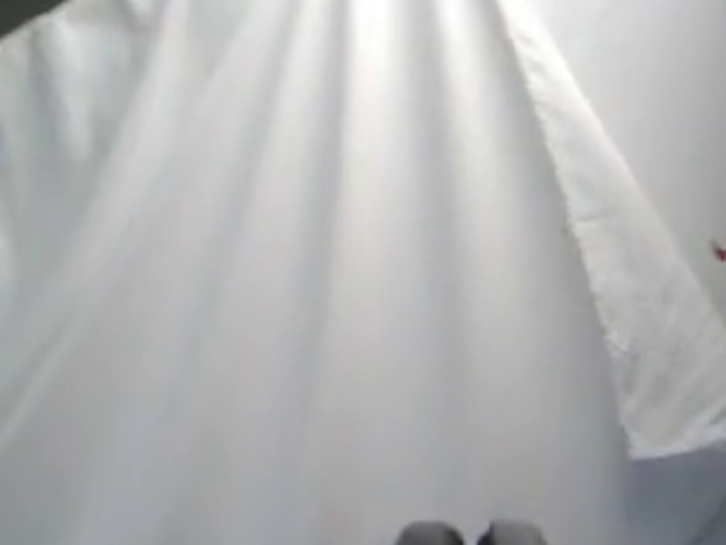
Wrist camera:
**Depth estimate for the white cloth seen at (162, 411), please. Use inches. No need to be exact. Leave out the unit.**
49

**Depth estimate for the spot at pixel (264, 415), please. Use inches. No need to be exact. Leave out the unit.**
49

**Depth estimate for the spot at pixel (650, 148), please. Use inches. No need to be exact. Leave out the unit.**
47

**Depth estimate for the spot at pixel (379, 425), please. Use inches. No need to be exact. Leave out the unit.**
48

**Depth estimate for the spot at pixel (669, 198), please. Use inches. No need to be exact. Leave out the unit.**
47

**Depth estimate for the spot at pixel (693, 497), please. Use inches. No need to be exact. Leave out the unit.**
46

